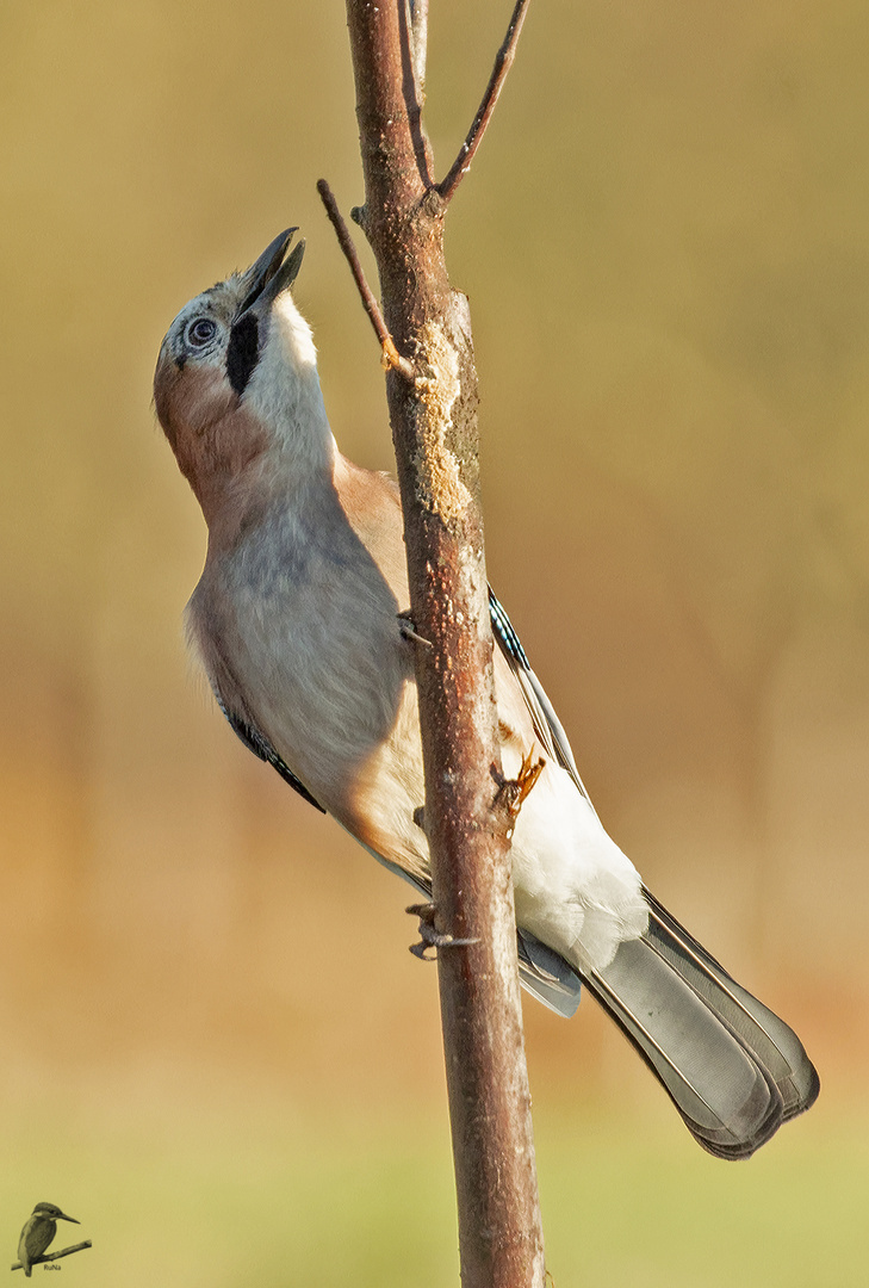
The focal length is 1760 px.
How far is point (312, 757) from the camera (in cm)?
53.9
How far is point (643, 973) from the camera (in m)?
0.57
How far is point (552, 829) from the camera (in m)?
0.57
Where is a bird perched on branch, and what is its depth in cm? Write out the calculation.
Position in the image: (360, 706)
Edges: (161, 352), (753, 1150)
Apparent size = √((753 − 161)² + (1150 − 352)²) = 994 px
Real size ≈ 31.0 cm
Distance from the camera = focal length × real size ÷ apparent size = 1760 × 31.0 ÷ 994 = 54.9 cm
